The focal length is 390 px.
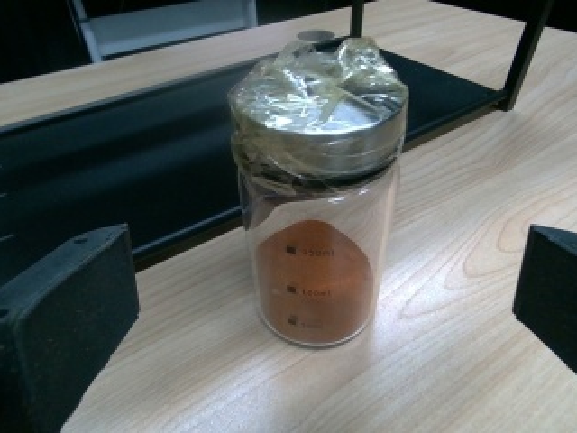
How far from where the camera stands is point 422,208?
0.688 feet

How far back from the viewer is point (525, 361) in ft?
0.47

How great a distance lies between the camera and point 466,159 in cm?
24.4

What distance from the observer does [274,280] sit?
129mm

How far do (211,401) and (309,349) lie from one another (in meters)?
0.04

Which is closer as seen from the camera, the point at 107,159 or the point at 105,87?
the point at 107,159

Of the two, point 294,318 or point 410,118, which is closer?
point 294,318

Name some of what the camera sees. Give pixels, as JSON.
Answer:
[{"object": "jar", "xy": [318, 217]}]

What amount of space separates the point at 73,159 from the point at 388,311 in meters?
0.20

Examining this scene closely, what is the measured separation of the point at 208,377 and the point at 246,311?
0.03 meters

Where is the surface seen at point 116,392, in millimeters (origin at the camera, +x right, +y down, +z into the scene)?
(-60, 62, 136)

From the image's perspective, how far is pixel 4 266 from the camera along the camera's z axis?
165mm

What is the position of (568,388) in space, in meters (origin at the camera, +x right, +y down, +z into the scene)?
(0.096, 0.059, 0.134)

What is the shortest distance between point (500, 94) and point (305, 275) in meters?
0.24

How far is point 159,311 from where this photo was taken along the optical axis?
162 mm

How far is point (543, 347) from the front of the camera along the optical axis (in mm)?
146

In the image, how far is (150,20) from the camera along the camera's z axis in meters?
1.66

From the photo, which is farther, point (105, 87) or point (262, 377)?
point (105, 87)
